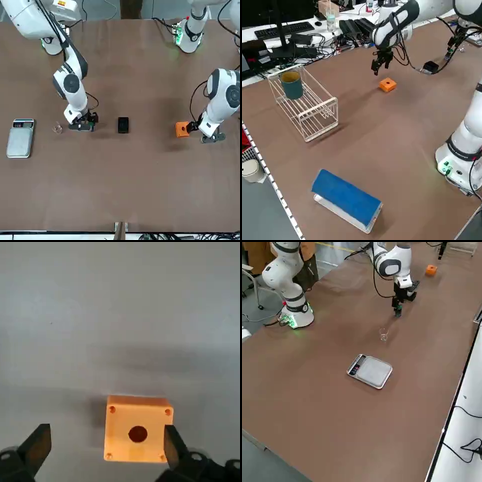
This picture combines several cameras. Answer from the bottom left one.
How far laterally do the gripper fingers have to travel to be aligned with the orange button box at (x=138, y=429)? Answer in mm. Roughly is fine. Use signs: + is right.
29
How far is the orange button box at (x=138, y=429) from me, looking through this camera? Answer in mm. Roughly is fine.
222
